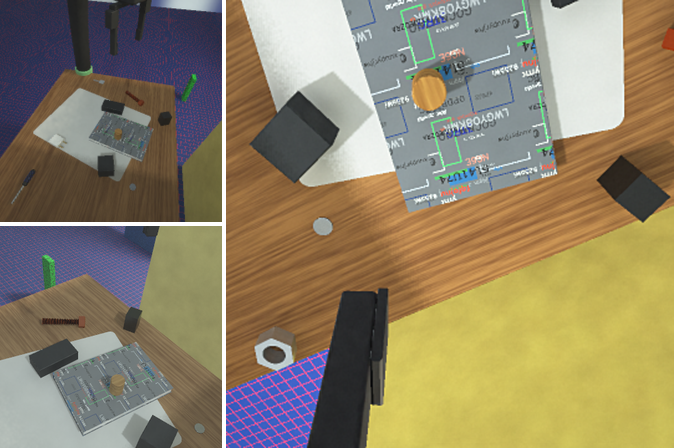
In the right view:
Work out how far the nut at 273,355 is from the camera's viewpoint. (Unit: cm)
Maybe 53.8 centimetres.
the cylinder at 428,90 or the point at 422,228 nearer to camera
The nearer one is the cylinder at 428,90.
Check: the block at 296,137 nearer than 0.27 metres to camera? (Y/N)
N
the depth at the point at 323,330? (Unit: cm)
I'd say 53.7 centimetres.
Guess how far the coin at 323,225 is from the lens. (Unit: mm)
Depth: 480 millimetres.
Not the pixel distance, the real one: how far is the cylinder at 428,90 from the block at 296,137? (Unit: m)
Around 0.110 metres.
